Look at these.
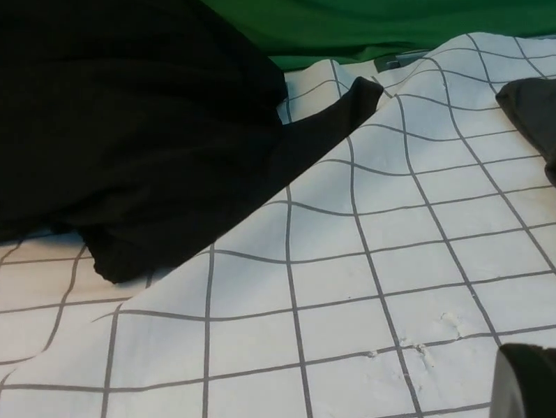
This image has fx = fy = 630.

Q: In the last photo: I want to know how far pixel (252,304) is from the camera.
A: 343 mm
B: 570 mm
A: A
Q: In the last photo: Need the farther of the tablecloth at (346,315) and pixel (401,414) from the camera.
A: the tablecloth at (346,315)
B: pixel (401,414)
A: A
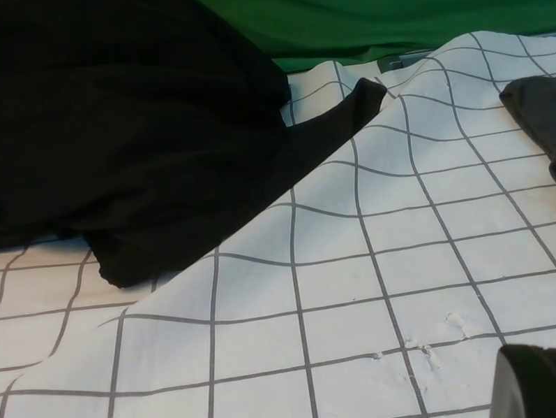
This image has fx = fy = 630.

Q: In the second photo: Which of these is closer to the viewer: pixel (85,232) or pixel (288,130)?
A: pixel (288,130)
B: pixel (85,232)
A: B
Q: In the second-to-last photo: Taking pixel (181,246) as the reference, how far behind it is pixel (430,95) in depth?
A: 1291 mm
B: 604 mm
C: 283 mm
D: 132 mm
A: D
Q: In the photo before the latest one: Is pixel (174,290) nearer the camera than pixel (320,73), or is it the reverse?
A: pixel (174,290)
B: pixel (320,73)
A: A
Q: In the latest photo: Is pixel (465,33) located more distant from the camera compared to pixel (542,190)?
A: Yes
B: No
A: A
